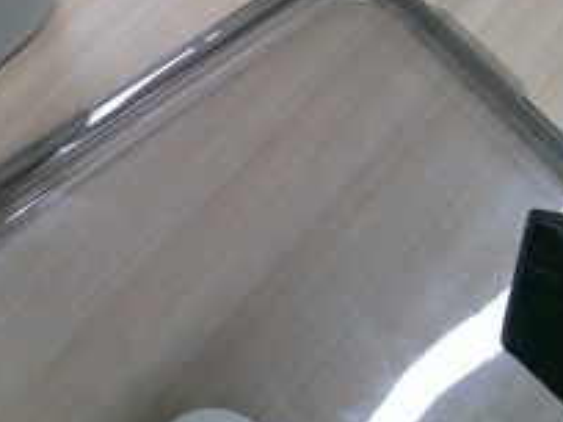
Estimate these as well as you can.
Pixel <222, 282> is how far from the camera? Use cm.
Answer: Around 16.6 cm.
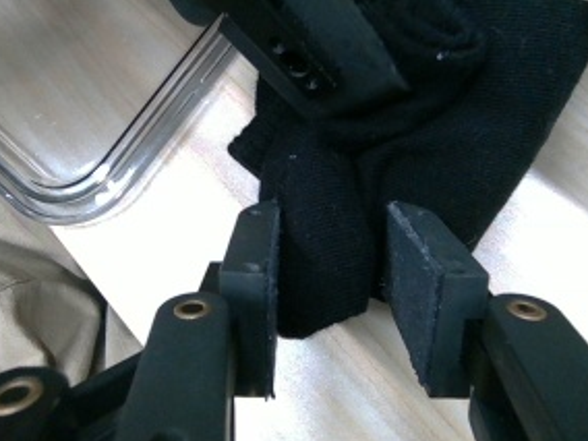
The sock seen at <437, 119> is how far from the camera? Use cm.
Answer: Around 10.4 cm.
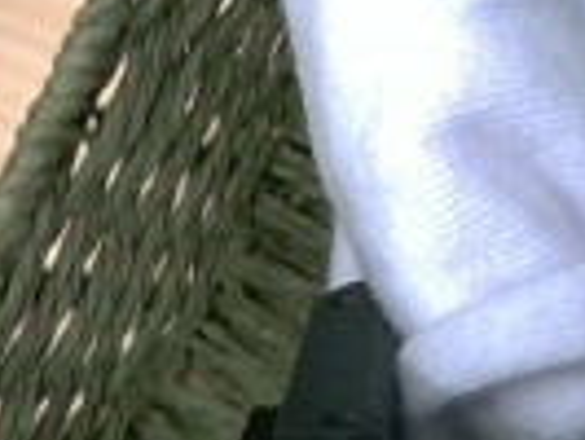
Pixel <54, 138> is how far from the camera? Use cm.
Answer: Around 13.2 cm.
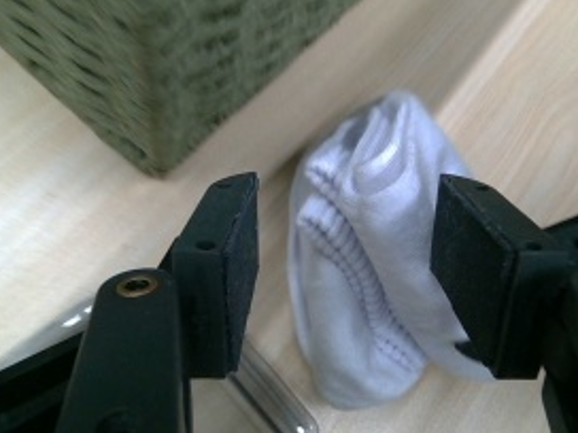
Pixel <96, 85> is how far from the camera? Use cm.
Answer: Around 13.6 cm.
